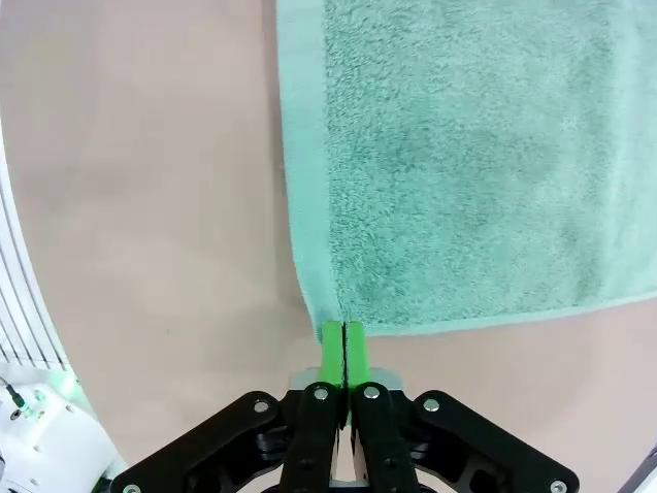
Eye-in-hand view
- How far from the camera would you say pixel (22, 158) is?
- Approximately 141 mm.
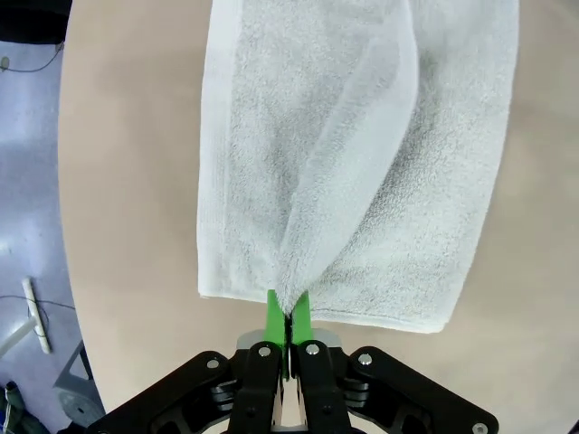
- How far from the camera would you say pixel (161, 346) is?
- Approximately 241 mm.
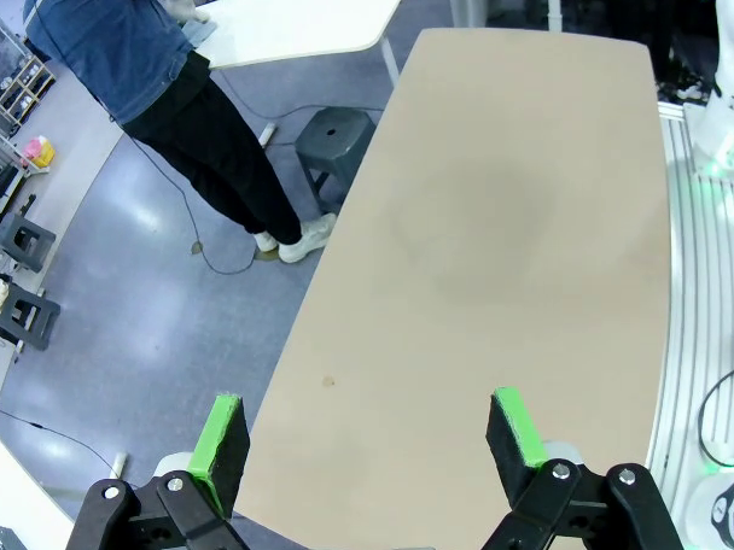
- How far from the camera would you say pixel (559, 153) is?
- Approximately 747 mm.
